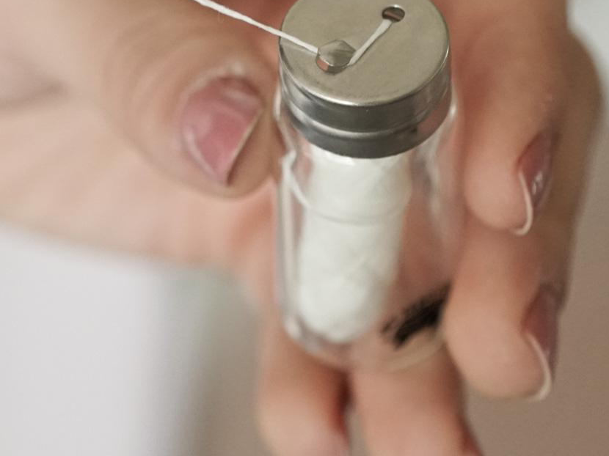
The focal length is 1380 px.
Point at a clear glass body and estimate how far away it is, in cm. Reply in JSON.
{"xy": [367, 248], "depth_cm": 17.7}
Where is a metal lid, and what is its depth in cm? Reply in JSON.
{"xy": [379, 73], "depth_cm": 15.4}
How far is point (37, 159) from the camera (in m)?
0.251
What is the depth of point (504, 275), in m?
0.192
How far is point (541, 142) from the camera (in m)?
0.187
